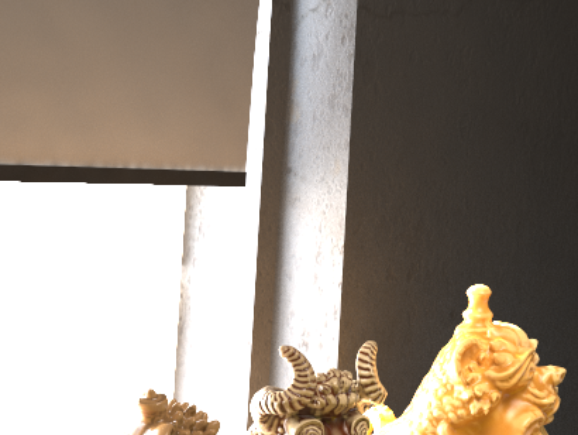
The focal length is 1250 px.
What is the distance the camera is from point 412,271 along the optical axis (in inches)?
98.8

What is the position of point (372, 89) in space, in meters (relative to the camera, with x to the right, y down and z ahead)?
(0.16, -0.25, 2.41)

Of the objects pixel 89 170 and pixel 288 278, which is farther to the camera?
pixel 288 278

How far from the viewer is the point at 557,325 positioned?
278 cm

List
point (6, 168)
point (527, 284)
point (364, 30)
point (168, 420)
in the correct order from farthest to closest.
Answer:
point (527, 284) → point (364, 30) → point (6, 168) → point (168, 420)

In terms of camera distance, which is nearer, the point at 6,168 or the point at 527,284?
the point at 6,168

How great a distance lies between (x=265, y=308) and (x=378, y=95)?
1.63 ft

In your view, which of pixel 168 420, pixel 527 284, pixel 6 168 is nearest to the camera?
pixel 168 420

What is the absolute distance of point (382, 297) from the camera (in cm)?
247

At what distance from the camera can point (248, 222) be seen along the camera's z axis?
2569 millimetres

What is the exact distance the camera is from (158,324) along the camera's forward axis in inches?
108

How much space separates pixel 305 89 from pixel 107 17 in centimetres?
44

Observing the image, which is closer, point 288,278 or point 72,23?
point 72,23

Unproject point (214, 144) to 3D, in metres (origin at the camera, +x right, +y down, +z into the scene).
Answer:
(-0.15, -0.14, 2.47)

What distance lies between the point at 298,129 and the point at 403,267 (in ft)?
1.14

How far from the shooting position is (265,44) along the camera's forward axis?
8.29 feet

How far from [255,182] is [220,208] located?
0.14 metres

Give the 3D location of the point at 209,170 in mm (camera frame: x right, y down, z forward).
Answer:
(-156, -94, 2466)

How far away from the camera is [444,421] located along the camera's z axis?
78.6 inches

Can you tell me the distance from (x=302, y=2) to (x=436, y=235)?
0.54m

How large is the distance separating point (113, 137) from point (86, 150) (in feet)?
0.19

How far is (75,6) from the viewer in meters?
2.25

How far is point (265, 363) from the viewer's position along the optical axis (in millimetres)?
2583
